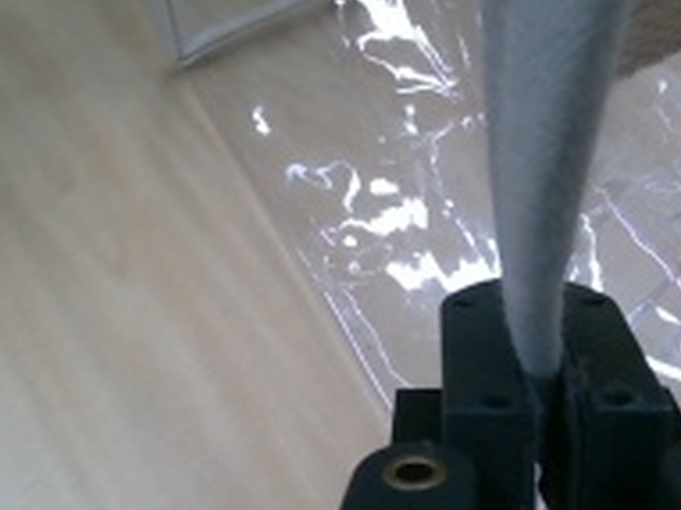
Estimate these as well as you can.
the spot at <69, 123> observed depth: 0.31 m
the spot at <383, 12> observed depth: 0.32 m
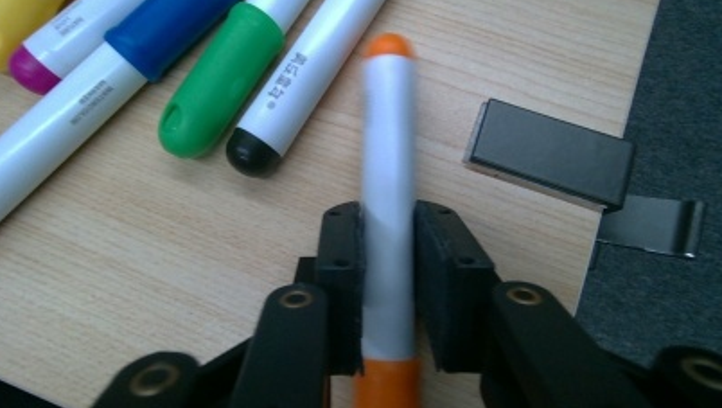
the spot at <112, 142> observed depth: 0.12 m
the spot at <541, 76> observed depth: 0.12 m
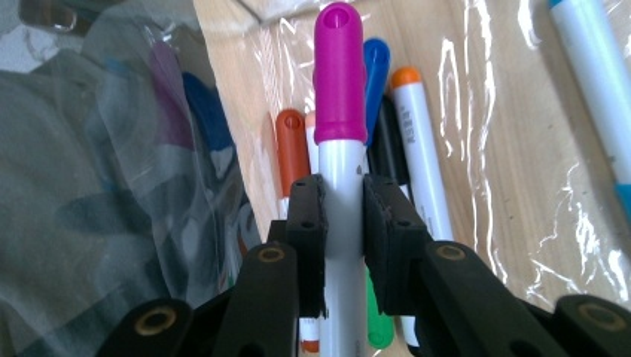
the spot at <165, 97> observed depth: 0.25 m
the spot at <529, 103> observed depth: 0.15 m
